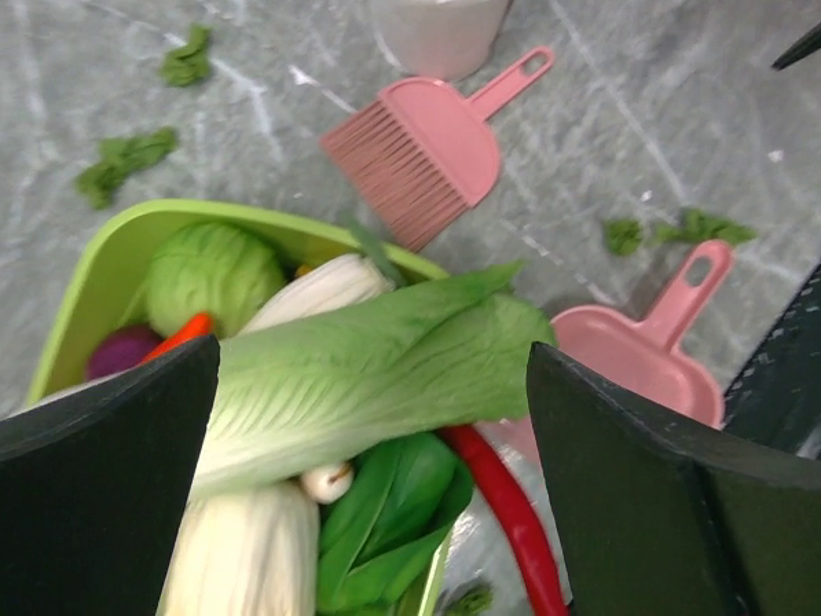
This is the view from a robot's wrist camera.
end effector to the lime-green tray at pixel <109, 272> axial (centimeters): 16
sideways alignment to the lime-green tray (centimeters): left: 19
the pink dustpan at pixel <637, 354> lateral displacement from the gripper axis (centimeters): right: 19
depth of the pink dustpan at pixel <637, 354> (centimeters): 41
